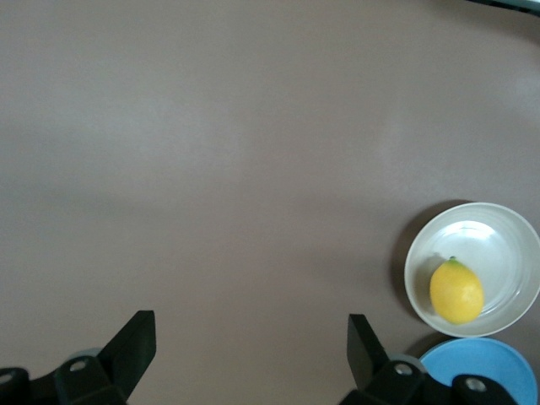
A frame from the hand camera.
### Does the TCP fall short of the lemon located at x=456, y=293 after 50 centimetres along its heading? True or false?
False.

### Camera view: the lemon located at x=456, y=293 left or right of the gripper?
Right.

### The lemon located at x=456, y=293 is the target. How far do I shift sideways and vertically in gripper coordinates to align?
25.2 centimetres right and 7.5 centimetres down.

